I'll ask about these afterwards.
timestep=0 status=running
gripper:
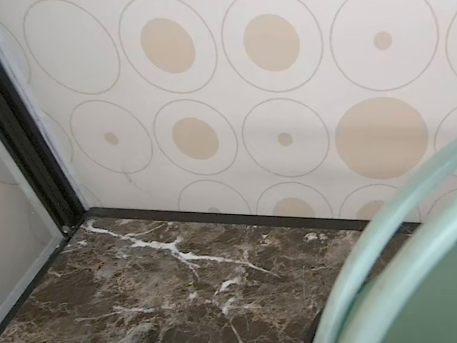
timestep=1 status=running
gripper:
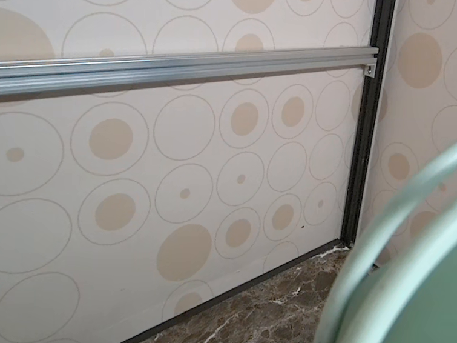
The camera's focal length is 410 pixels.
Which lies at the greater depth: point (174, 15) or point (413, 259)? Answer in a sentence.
Point (174, 15) is further away.
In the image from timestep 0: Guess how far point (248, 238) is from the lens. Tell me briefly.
Somewhere near 50.3 centimetres.
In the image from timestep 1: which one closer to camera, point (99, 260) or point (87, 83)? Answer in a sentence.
It looks like point (87, 83) is nearer.
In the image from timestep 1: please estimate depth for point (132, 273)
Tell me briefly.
Roughly 72.9 centimetres from the viewpoint.
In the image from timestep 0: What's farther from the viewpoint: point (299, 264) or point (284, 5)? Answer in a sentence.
I'd go with point (299, 264).
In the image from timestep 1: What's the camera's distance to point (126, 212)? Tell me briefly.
68.4 centimetres or so.
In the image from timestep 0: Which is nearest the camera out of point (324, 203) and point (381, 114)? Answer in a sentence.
Pretty sure it's point (381, 114).
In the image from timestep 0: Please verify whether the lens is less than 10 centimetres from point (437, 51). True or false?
false
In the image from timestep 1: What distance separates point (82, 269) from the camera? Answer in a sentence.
I'd estimate 68.0 centimetres.
